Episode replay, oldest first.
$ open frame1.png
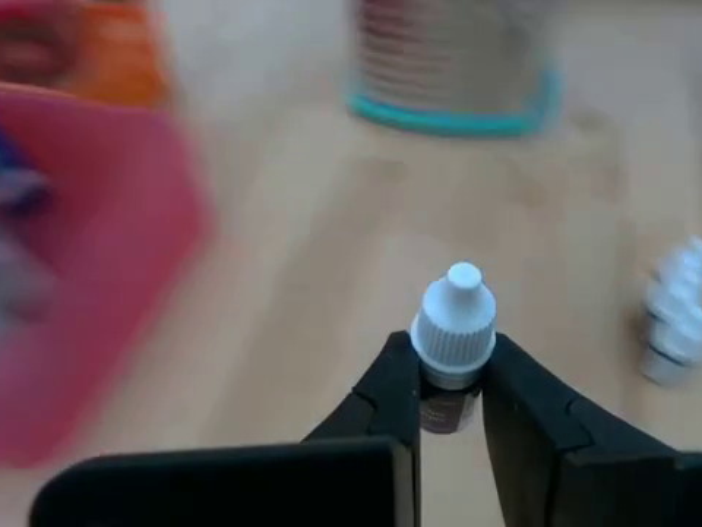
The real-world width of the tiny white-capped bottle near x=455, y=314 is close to 0.015m.
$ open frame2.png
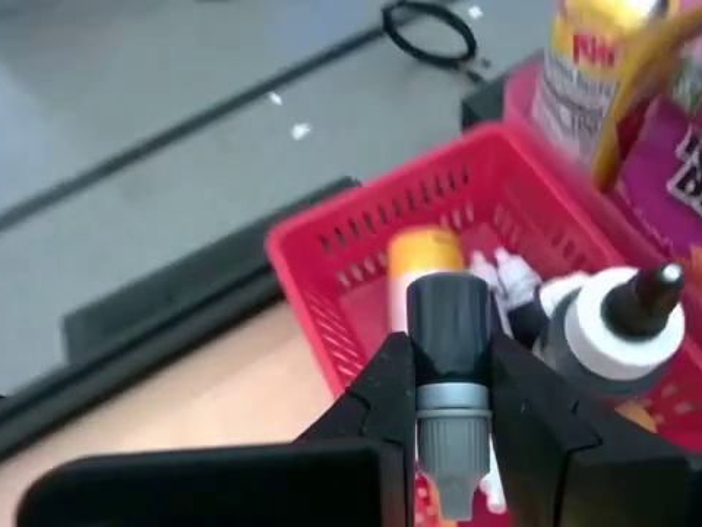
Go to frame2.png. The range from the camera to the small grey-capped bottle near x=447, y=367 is 0.091m.
